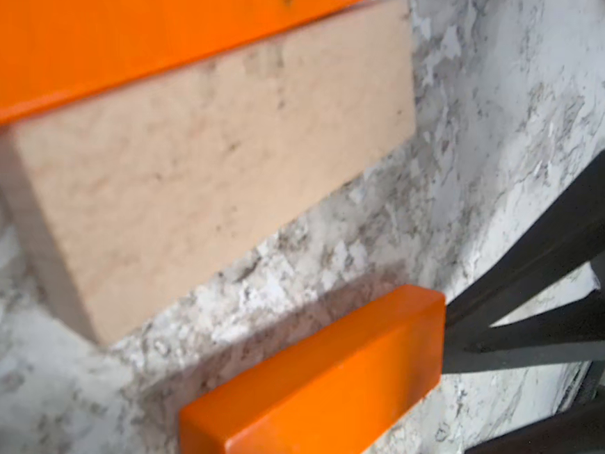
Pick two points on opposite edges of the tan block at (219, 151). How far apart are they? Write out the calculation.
Actual size ≈ 2.9 cm
Edges: (190, 67), (253, 249)
Size in pixels = √((253 - 190)² + (249 - 67)²) = 193 px
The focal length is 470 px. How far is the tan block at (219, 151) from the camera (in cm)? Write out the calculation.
Depth = focal length × actual size / size in pixels = 470 × 2.9 / 193 = 7.1 cm
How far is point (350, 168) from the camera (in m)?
0.097
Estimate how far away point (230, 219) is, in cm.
7.6
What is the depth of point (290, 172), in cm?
8.4
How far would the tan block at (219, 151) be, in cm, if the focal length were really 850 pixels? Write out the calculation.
Depth = focal length × actual size / size in pixels = 850 × 2.9 / 193 = 12.8 cm
